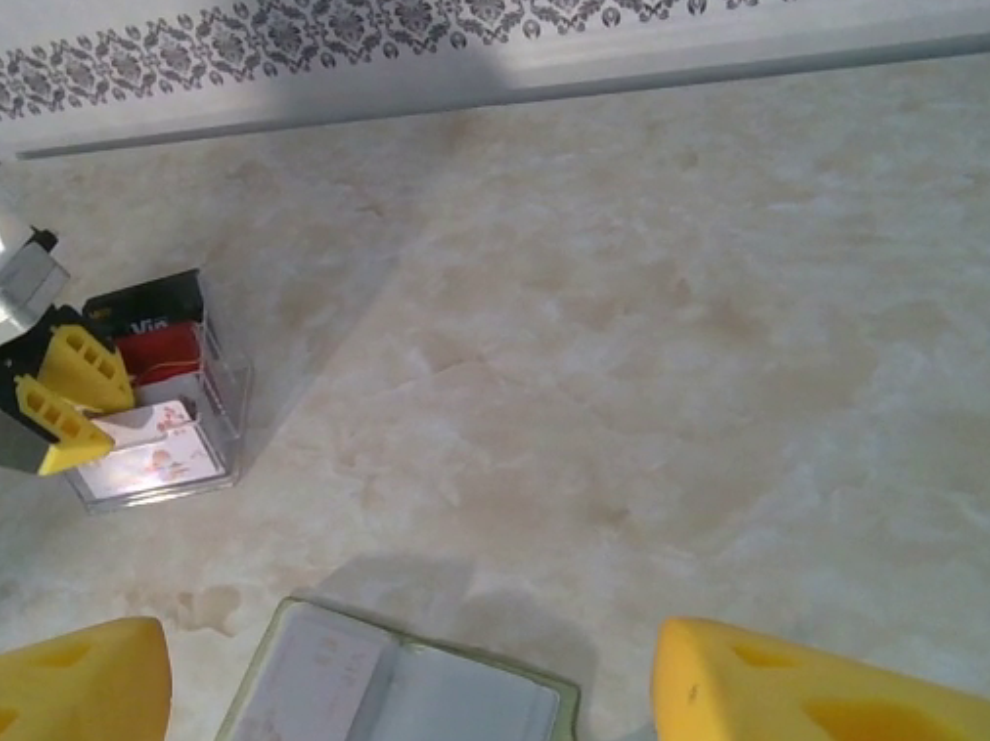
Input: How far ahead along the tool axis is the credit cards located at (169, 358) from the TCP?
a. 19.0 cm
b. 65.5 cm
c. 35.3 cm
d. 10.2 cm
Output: c.
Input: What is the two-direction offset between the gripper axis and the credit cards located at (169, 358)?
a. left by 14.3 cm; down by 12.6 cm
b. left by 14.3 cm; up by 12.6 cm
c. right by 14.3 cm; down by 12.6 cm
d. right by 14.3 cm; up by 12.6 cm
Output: a.
